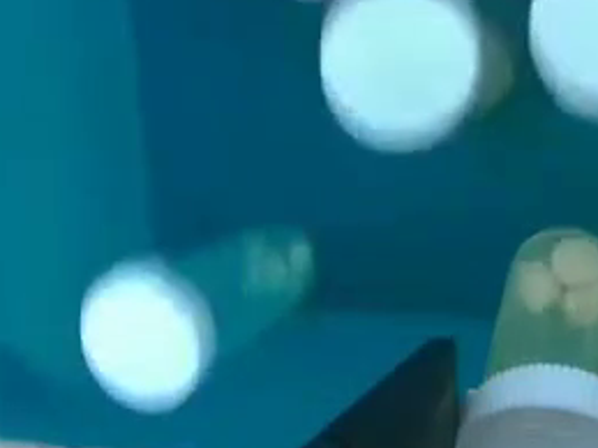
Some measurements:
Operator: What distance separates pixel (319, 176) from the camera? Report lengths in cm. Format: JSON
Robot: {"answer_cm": 20}
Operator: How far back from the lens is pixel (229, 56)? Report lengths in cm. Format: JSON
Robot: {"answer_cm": 20}
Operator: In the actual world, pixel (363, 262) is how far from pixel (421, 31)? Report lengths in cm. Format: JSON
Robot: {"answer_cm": 9}
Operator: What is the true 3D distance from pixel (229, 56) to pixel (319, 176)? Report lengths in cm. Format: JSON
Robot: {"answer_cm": 4}
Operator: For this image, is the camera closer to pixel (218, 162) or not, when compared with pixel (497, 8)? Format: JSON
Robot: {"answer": false}
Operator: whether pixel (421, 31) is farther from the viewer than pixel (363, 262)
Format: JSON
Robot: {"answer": false}
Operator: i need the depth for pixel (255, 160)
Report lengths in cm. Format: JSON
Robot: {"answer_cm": 21}
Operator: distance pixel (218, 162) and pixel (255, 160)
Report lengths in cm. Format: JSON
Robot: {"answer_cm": 1}
